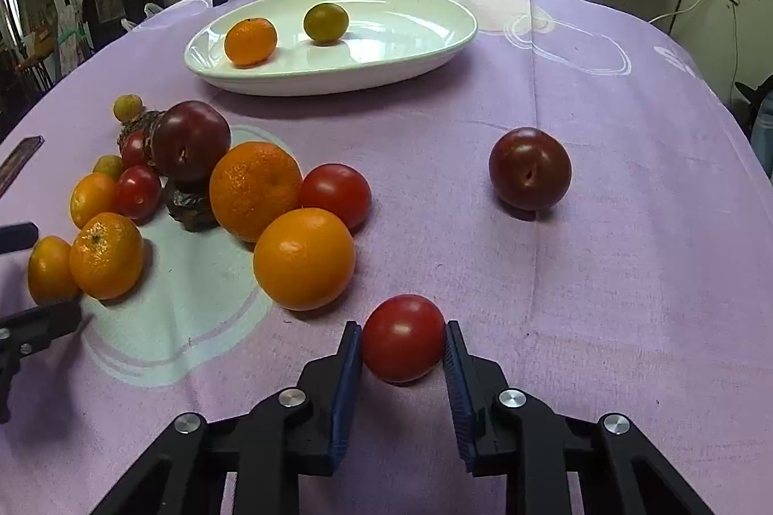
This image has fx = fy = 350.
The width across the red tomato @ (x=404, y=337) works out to 2.7 centimetres.
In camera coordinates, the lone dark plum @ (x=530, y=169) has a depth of 14.8 centimetres.
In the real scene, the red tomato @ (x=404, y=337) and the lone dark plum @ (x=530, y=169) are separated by 9.5 centimetres, point to point.
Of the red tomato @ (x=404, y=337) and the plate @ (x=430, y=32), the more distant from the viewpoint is the plate.
